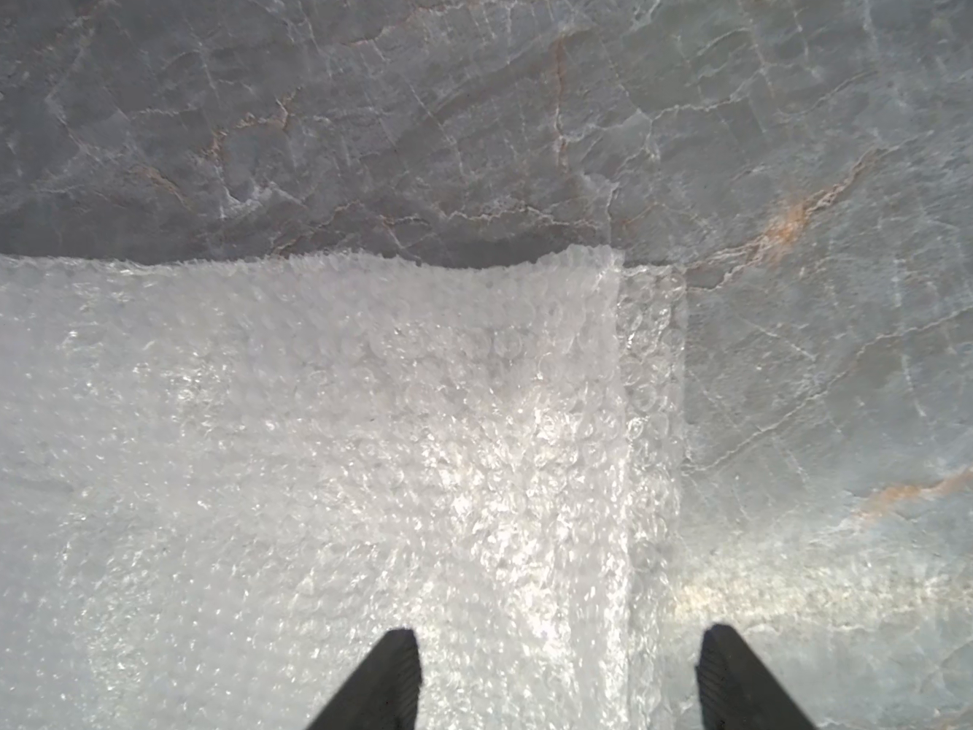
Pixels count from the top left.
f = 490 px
Please report the distance between the fingertips and the bubble wrap at pixel (x=179, y=474). Reply in plain English.
I'd put it at 175 mm.
